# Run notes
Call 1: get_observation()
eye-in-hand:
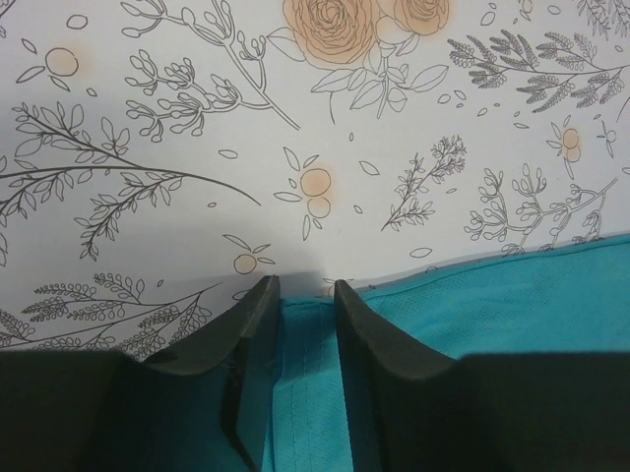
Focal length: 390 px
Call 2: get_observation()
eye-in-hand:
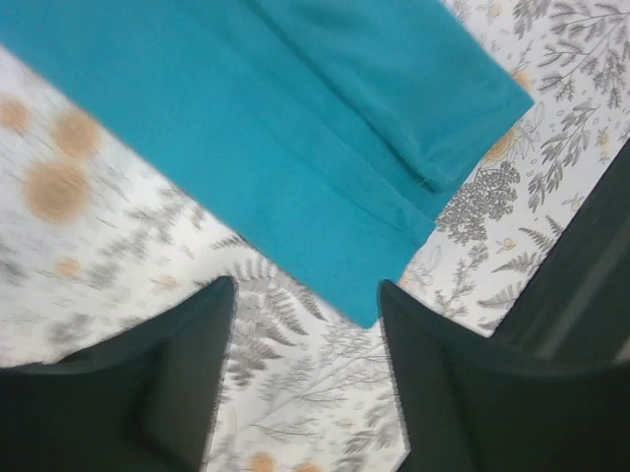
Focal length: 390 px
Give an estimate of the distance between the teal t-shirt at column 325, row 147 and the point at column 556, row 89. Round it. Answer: Around 21 cm.
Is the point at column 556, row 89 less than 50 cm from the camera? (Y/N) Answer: Y.
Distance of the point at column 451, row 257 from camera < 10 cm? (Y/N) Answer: N.
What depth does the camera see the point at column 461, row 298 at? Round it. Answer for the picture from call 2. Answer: 32 cm.
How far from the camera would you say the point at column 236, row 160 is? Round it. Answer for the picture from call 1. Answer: It's 14 cm away.
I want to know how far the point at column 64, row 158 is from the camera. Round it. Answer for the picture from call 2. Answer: 26 cm, roughly.
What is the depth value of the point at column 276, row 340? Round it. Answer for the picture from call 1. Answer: 14 cm from the camera.
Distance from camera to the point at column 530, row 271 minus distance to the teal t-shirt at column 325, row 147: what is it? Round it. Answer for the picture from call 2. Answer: It's 5 cm deeper.
